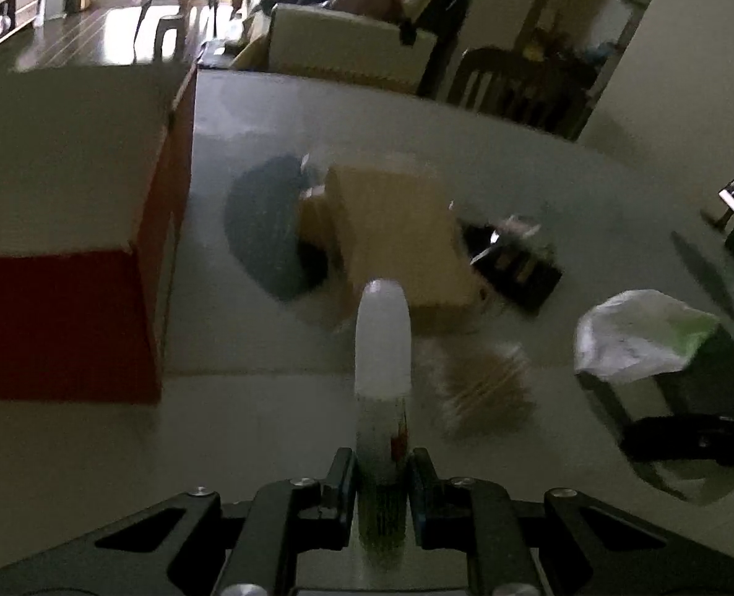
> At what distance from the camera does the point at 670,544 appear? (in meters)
about 0.059 meters
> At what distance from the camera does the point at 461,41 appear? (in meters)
about 1.900 meters
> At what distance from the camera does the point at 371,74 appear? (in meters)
about 1.834 meters
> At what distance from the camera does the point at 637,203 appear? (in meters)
about 0.634 meters
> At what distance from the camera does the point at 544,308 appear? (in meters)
about 0.364 meters
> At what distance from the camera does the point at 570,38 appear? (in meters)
about 4.040 meters
